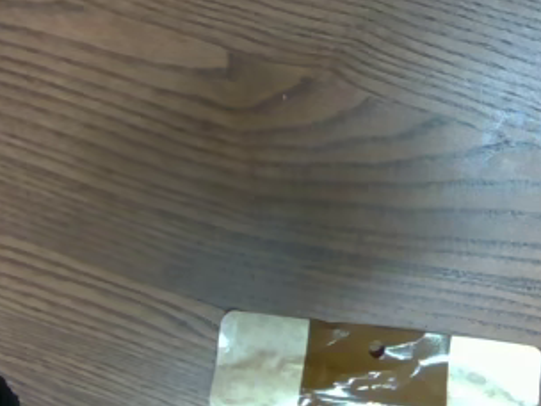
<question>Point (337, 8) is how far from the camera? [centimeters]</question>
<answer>25.8 centimeters, roughly.</answer>
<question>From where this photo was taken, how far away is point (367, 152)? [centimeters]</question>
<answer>Depth: 26.7 centimeters.</answer>
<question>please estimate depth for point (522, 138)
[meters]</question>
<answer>About 0.254 meters.</answer>
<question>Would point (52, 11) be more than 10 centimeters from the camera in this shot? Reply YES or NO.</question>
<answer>YES.</answer>
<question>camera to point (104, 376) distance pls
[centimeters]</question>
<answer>Estimated at 31.2 centimeters.</answer>
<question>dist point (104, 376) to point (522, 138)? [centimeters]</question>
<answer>Around 24.2 centimeters.</answer>
